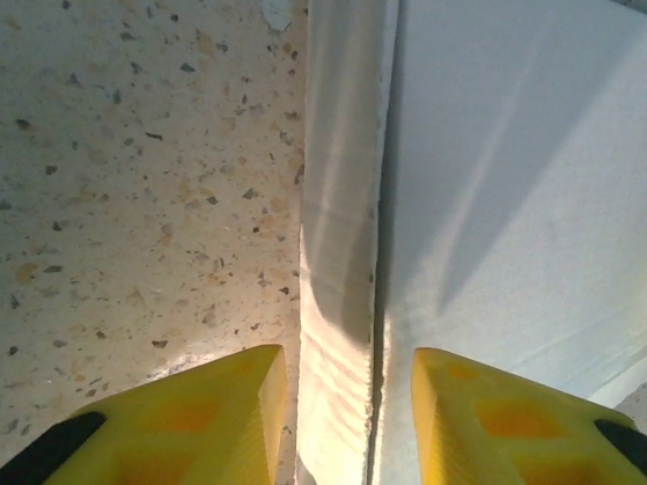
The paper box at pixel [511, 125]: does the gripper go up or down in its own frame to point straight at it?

Up.

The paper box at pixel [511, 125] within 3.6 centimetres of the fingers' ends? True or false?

False.

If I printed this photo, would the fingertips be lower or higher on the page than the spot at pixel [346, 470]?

Higher.

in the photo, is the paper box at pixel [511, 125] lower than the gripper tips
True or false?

False.

